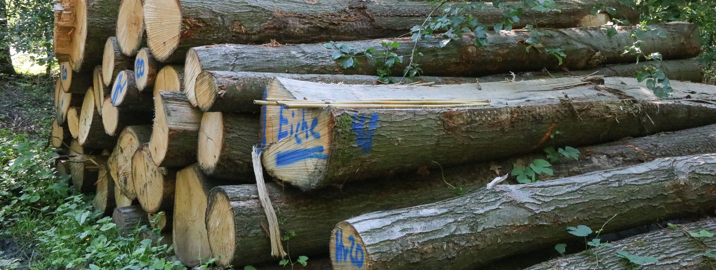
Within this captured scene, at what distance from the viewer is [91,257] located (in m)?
3.61

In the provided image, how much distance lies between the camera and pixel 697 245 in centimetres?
282

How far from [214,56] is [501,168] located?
6.38ft

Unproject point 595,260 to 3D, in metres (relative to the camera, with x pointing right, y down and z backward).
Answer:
(1.18, 0.62, -2.60)

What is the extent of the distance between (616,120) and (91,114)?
4358mm

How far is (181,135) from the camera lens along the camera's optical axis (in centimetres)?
326

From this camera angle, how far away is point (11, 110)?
736 cm

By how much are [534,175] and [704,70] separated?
5.08 m

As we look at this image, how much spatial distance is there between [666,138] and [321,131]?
113 inches

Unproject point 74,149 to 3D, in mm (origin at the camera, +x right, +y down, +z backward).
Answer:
(-2920, 148, -5418)

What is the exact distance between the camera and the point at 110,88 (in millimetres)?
4336

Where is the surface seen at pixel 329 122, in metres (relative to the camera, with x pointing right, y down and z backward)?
(-0.13, -0.06, -2.38)

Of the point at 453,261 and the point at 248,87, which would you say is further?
the point at 248,87

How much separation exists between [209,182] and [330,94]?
1041 mm

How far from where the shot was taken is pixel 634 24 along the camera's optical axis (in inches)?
236

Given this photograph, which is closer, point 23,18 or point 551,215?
point 551,215

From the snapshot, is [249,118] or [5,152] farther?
[5,152]

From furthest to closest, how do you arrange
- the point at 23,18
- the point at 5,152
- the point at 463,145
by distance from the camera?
1. the point at 23,18
2. the point at 5,152
3. the point at 463,145

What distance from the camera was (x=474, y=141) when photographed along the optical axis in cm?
302

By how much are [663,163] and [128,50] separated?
374 cm

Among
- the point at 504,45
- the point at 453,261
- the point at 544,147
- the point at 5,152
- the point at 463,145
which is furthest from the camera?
the point at 5,152

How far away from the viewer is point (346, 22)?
425cm

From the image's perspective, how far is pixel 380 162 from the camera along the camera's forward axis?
2666mm
